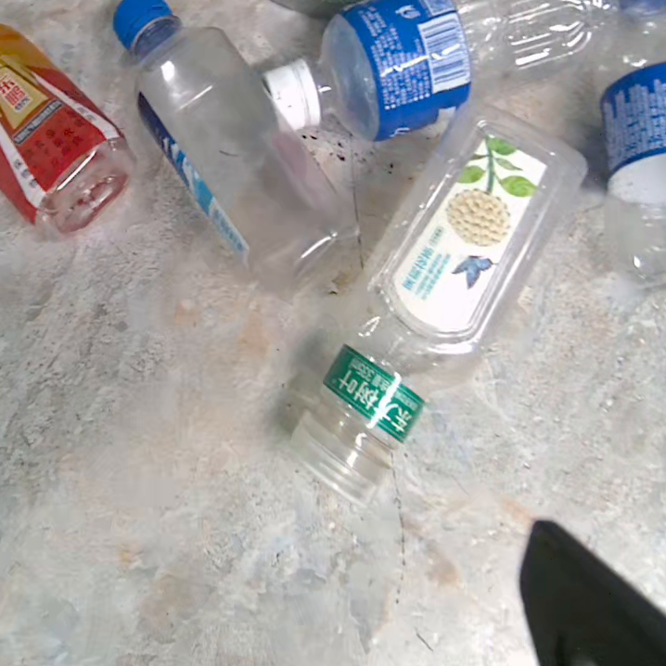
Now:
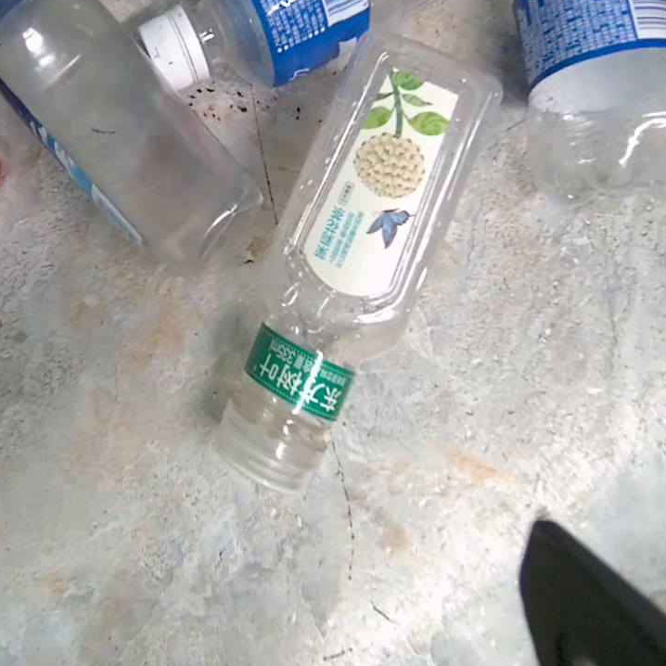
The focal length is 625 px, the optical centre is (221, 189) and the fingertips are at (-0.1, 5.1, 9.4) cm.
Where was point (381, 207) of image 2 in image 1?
[467, 252]
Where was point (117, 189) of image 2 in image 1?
[229, 207]
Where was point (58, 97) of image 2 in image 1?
[186, 123]
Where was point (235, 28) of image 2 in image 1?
[348, 84]
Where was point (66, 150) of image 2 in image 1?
[192, 166]
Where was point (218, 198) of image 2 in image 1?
[317, 228]
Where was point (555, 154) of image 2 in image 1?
[630, 237]
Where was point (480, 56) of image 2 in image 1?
[565, 140]
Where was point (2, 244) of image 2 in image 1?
[116, 243]
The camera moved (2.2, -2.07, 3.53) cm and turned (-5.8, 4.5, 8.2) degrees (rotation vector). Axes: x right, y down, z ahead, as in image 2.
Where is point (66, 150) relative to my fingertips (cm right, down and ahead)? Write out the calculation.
Match in image 1: (192, 166)
Lens distortion: small
With the camera's turn undone = (192, 166) rotated by (5.8, -4.5, -8.2) degrees = (135, 110)
Parallax in x = 135 - 66 = 69 px
Pixels from centre = 135 - 221 = -86 px
Depth = (focal length · move right - pixels from centre · move ahead) / parallax = (625 · 2.2 - (-86) · 3.53) / 69 = (1375 - (-303.58)) / 69 = 1678.58 / 69 = 24.3 cm
Right of the camera = (x - centre x) · depth / focal length = (66 - 221) · 24.3 / 625 = -6.0 cm
Down from the camera = (y - centre y) · depth / focal length = (150 - 189) · 24.3 / 625 = -1.5 cm
Offset = (right, down, depth) - fingertips = (-6.0, -1.5, 24.3) - (-0.1, 5.1, 9.4) = (-5.9, -6.6, 14.9) cm
Is that point where the fingertips would close? no
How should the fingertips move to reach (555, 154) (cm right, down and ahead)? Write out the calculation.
Match in image 1: (630, 237)
Lens distortion: small, but non-square pixels can throw off triangulation
Estimated depth ≈ 25.9 cm
Right of the camera = (x - centre x) · depth / focal length = (555 - 221) · 25.9 / 625 = 13.8 cm
Down from the camera = (y - centre y) · depth / focal length = (154 - 189) · 25.9 / 625 = -1.5 cm
Offset = (right, down, depth) - fingertips = (13.8, -1.5, 25.9) - (-0.1, 5.1, 9.4) = (13.9, -6.6, 16.5) cm
Is that point where the fingertips would close? no
